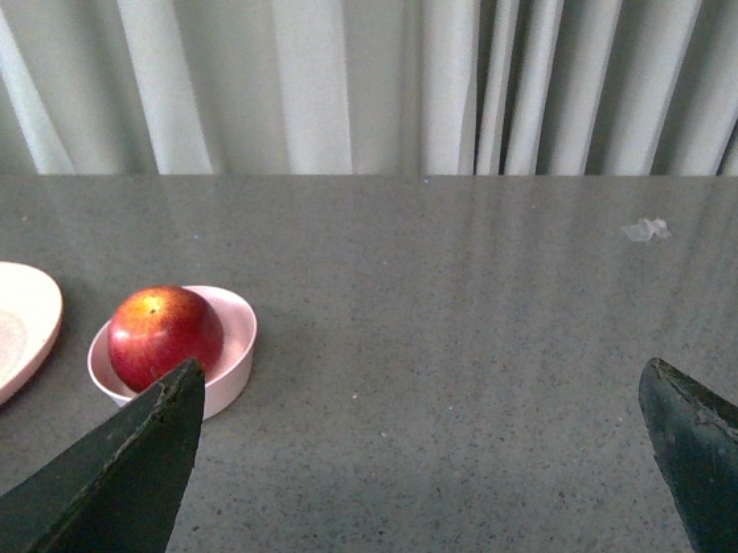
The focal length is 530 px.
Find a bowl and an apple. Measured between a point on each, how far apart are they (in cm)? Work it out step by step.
Bowl: at (229, 375), depth ≈ 36.6 cm
Apple: at (164, 324), depth ≈ 35.4 cm
Gap in the image plane ≈ 5.4 cm
Depth gap = 36.6 - 35.4 = 1.2 cm
Straight-line distance = sqrt(gap in the image plane^2 + depth gap^2) = sqrt(5.4^2 + 1.2^2) = 5.5 cm
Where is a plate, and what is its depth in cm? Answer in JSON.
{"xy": [9, 302], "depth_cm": 48.1}
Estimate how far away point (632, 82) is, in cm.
64.9
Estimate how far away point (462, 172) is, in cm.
71.2
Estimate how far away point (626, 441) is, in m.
0.362
